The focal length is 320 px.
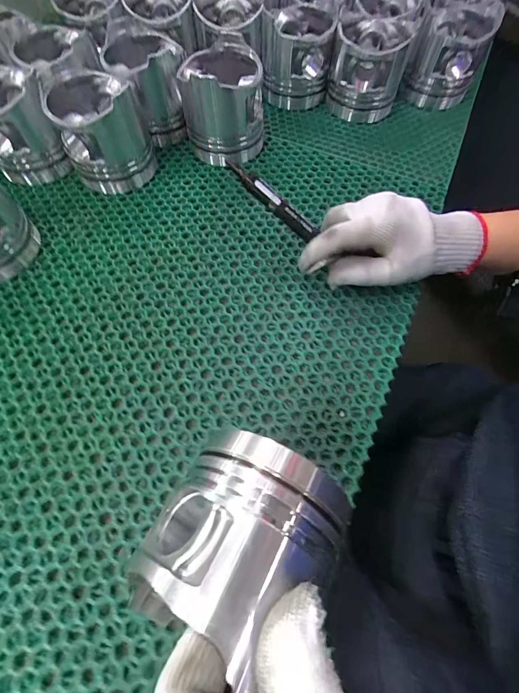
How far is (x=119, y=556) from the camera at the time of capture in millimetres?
216

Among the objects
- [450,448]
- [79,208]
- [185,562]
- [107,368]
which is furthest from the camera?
[79,208]

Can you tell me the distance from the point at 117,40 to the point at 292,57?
196 millimetres

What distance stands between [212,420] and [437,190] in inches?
14.12

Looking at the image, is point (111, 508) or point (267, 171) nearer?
point (111, 508)

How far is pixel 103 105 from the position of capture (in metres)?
0.334

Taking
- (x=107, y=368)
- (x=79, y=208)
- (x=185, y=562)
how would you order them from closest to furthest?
(x=185, y=562)
(x=107, y=368)
(x=79, y=208)

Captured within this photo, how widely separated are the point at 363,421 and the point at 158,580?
0.183 meters

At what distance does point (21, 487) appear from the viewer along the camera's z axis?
0.233 m

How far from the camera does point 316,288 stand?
0.313 meters

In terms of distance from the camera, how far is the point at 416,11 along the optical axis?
38.7 centimetres

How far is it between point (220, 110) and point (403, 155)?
23.3 centimetres

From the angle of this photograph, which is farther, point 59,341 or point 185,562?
point 59,341

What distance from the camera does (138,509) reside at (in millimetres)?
229

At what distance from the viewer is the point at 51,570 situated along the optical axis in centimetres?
21.2

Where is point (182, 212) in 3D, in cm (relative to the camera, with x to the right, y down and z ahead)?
(-8.3, -14.6, 34.9)

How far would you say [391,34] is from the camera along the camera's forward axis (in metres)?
0.399

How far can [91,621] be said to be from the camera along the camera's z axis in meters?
0.202

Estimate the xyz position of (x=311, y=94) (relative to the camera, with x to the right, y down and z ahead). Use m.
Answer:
(0.068, -0.331, 0.422)

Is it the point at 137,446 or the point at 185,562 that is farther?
the point at 137,446

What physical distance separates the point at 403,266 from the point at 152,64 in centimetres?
32.7

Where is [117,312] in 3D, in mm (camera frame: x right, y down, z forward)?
(-132, -32, 297)

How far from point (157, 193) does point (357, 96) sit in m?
0.274
